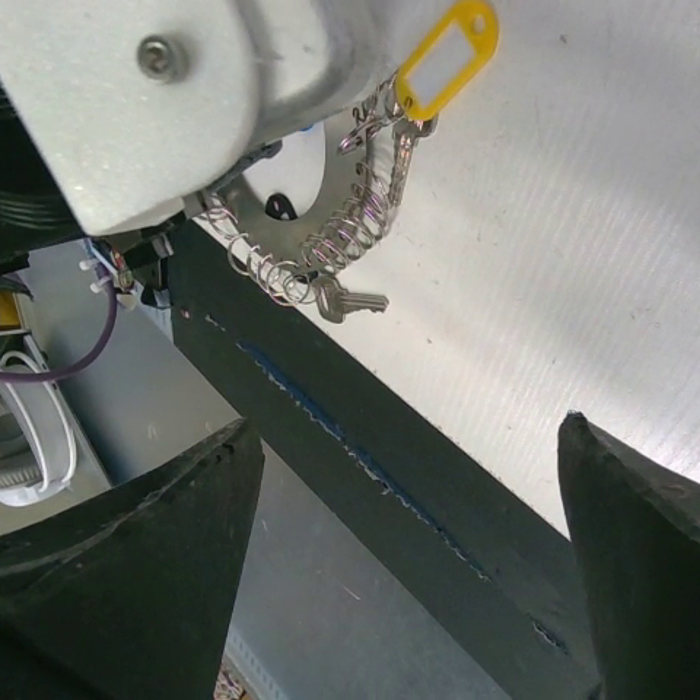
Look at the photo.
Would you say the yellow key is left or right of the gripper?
For alignment with the yellow key, the direction of travel is right.

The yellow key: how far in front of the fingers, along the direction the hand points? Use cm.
Along where the gripper points, the separation between its tips and the yellow key is 13.6 centimeters.

